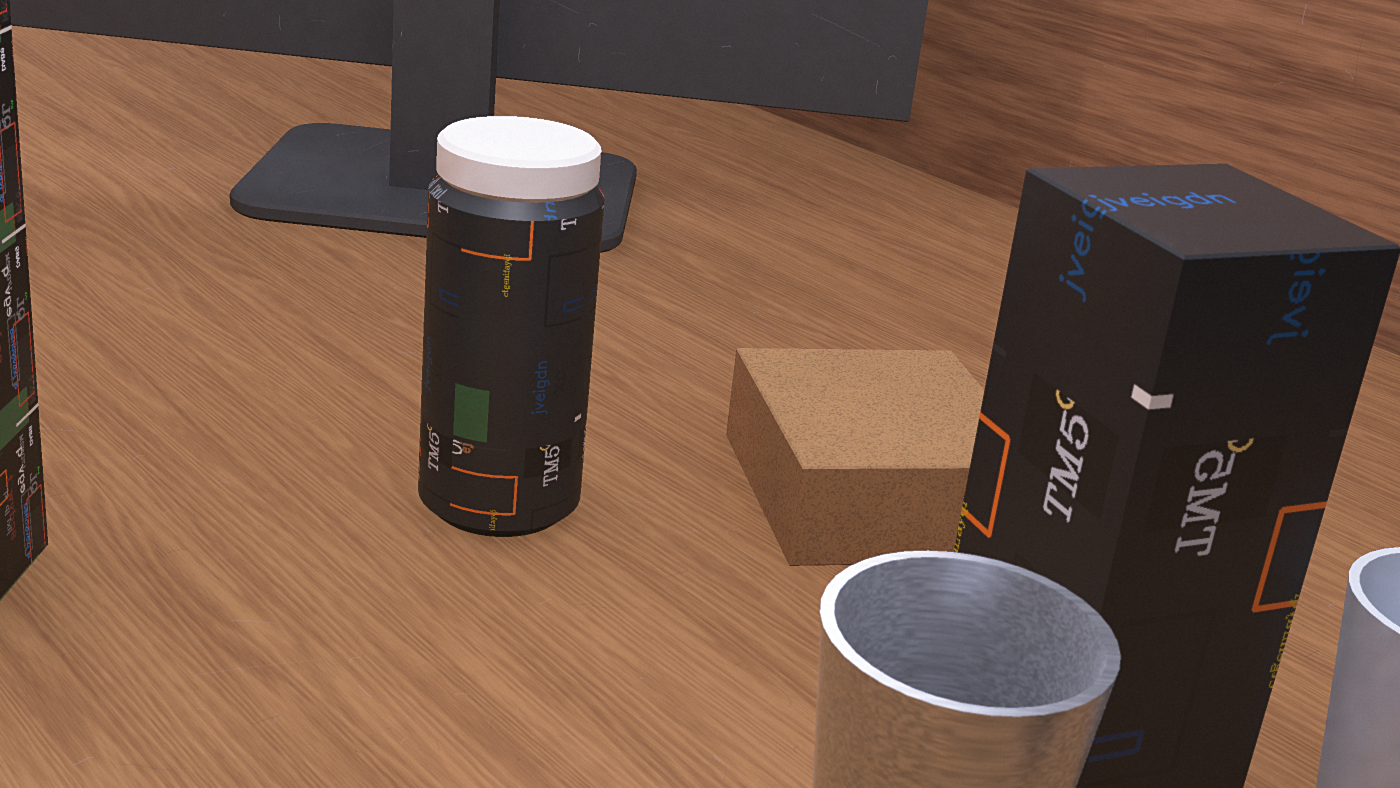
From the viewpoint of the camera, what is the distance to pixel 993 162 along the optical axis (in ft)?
3.537

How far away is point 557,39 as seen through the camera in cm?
94.0

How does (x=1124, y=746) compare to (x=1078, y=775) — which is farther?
(x=1124, y=746)

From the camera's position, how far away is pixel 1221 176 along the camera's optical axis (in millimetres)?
456

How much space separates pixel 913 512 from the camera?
623 millimetres

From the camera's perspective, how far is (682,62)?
3.095ft

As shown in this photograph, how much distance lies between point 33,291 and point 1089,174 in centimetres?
54.3

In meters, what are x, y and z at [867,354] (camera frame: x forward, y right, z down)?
(0.709, 0.072, -0.017)

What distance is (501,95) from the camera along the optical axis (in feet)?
3.921

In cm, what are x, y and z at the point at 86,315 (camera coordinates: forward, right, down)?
(76.7, -28.5, -3.6)

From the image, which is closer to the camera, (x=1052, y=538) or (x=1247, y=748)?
(x=1052, y=538)

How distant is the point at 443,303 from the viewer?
58.5 cm

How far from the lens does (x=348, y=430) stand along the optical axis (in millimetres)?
688

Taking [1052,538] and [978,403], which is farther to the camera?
[978,403]

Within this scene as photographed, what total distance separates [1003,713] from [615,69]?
65.6 centimetres

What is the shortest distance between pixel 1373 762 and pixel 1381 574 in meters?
0.058

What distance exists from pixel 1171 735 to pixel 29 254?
24.29 inches
